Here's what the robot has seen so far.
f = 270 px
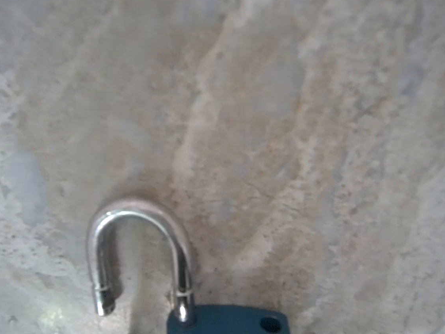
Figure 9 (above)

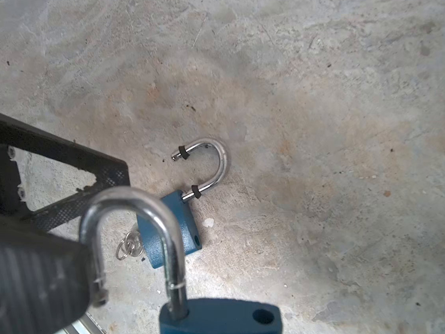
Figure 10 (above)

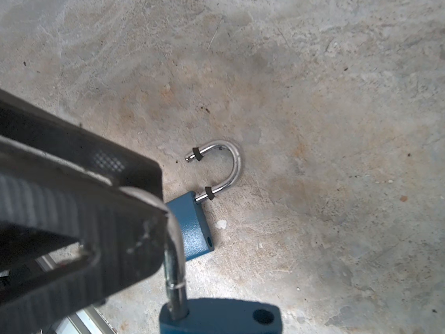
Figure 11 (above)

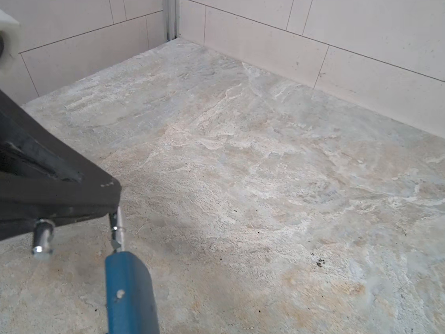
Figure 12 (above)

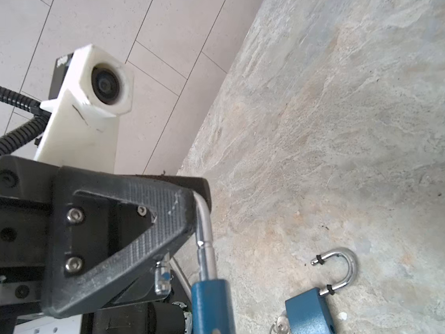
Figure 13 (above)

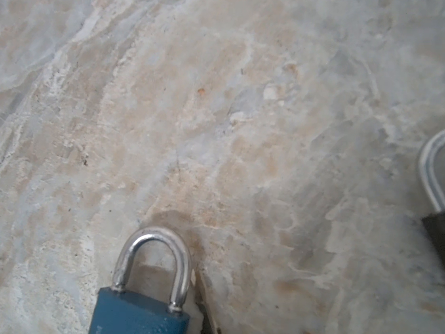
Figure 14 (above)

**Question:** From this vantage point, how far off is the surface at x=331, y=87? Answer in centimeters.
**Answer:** 11.2

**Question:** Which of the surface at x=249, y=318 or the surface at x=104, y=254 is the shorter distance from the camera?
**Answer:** surface at x=249, y=318

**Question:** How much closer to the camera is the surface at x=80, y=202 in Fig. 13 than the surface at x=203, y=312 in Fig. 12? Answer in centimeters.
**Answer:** 11.8

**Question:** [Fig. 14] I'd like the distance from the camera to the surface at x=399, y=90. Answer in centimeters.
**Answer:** 10.6

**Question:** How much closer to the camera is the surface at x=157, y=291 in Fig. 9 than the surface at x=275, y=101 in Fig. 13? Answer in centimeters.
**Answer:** 34.3

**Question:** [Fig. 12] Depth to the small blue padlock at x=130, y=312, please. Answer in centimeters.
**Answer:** 8.1

